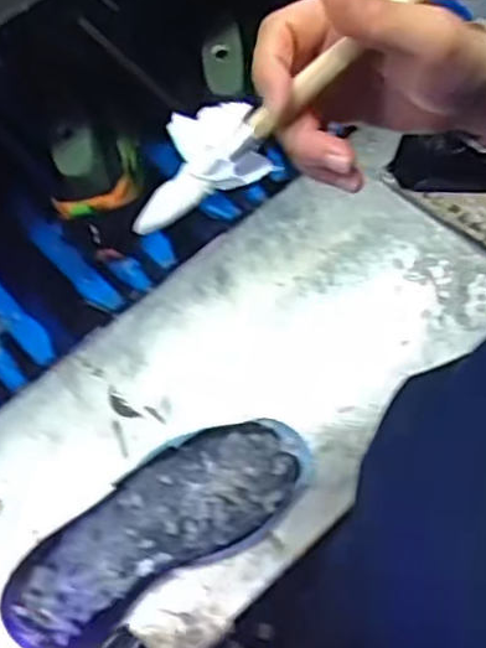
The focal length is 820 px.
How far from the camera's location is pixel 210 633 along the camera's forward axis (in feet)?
1.921

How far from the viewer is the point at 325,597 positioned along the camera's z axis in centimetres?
53.8

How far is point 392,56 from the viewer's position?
0.333m

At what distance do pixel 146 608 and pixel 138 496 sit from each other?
79 mm

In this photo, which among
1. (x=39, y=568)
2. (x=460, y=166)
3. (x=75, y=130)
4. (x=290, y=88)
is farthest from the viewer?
(x=75, y=130)

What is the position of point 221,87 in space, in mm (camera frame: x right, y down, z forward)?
(-18, -197, 680)

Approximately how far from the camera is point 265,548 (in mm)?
616

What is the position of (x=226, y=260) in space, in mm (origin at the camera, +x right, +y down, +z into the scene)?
(-15, -56, 725)

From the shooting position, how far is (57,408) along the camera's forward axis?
65.5cm

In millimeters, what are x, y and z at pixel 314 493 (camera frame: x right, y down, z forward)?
(53, 129, 639)

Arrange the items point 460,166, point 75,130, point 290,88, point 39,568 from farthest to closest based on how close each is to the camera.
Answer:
point 75,130, point 39,568, point 460,166, point 290,88

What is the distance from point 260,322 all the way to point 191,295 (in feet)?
0.215

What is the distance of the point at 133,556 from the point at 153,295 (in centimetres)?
22.2

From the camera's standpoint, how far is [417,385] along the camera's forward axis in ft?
1.569

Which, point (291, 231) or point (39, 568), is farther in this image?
point (291, 231)

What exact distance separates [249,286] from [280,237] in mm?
62

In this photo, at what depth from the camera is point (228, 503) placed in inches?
24.29

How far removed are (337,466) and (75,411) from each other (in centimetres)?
21.0

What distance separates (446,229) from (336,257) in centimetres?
9.9

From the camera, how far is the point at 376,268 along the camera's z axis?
2.403 feet

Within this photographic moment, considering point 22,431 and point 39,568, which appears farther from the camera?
point 22,431

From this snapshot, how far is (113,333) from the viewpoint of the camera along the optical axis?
681 mm
